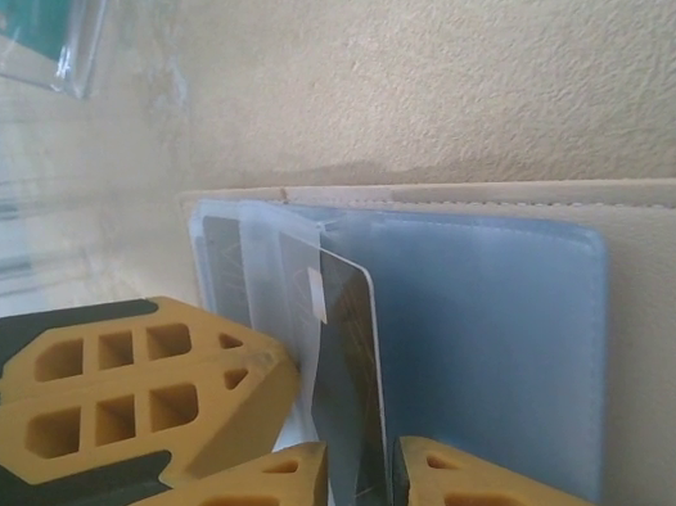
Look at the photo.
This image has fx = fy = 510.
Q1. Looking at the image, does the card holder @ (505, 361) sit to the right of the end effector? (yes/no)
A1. yes

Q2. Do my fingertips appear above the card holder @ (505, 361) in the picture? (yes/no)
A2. no

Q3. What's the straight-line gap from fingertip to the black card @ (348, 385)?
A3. 1.5 centimetres

